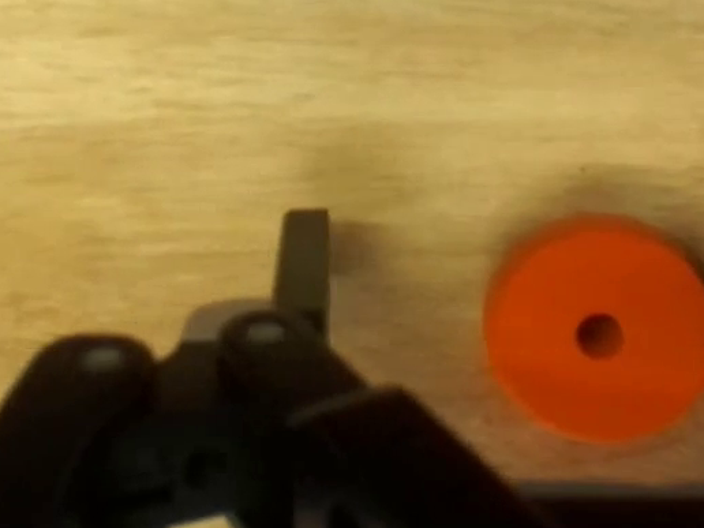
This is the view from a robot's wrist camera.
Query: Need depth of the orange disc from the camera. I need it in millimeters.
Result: roughly 164 mm
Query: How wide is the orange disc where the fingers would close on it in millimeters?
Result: roughly 37 mm
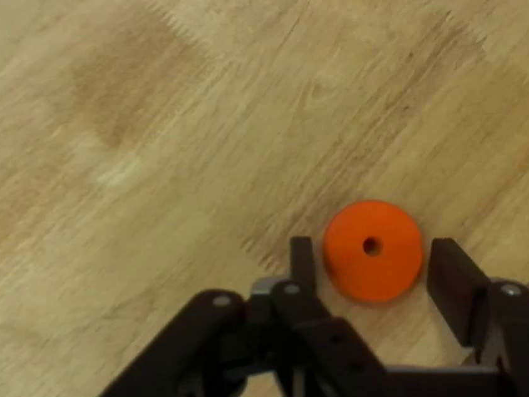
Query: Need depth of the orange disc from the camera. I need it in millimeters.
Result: roughly 171 mm
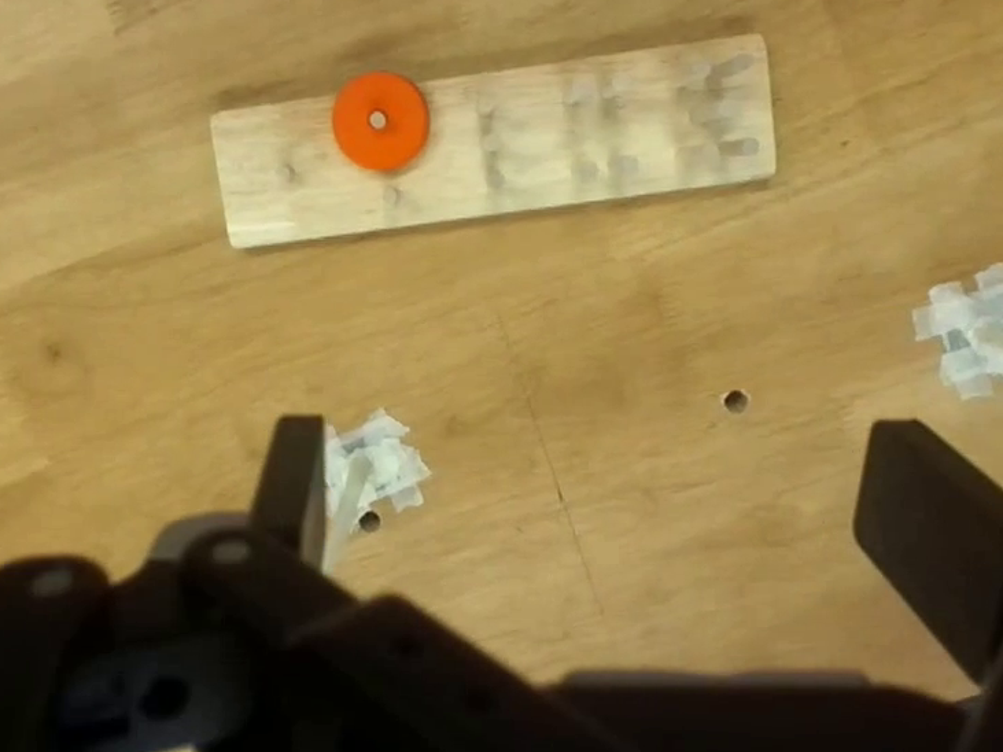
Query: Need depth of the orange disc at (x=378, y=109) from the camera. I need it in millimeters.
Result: roughly 388 mm
